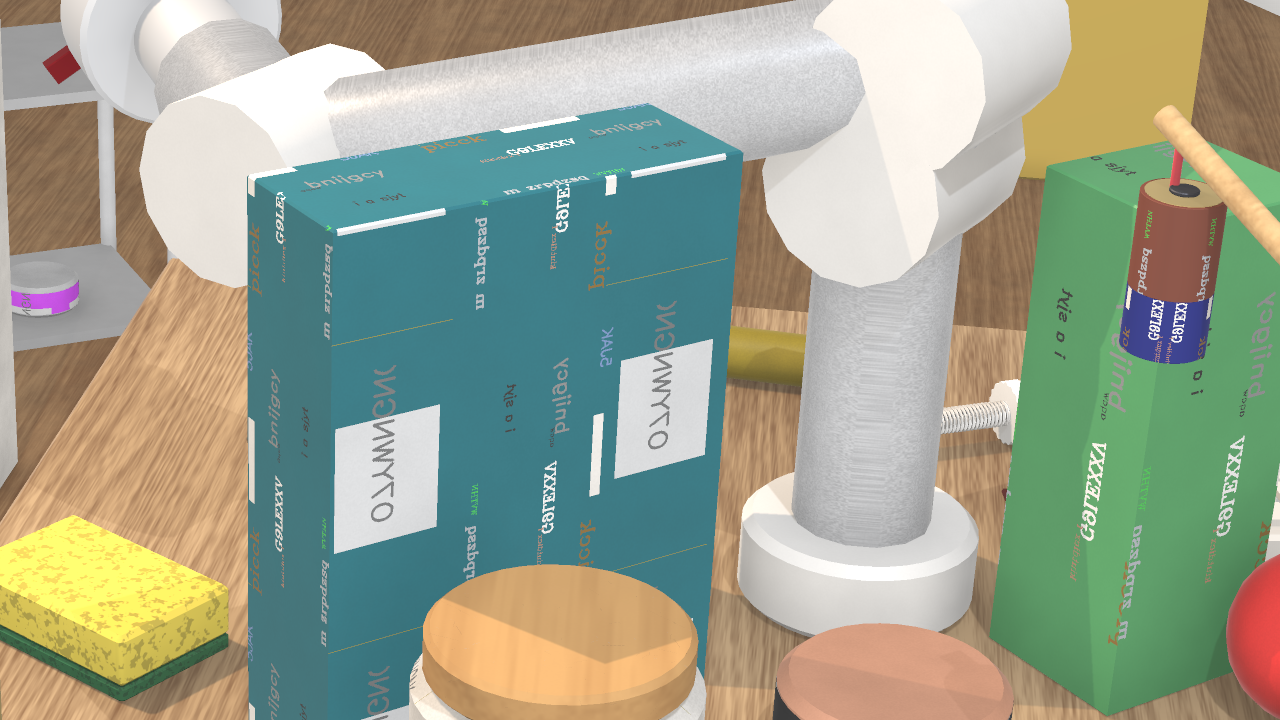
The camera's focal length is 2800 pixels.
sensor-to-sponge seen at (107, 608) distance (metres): 1.032
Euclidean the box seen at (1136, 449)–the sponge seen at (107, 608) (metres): 0.380
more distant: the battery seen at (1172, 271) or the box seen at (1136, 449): box
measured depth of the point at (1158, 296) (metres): 0.829
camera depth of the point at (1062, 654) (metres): 1.067
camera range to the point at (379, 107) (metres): 1.017
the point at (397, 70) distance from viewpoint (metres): 1.033
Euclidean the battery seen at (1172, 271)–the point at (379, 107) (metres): 0.323
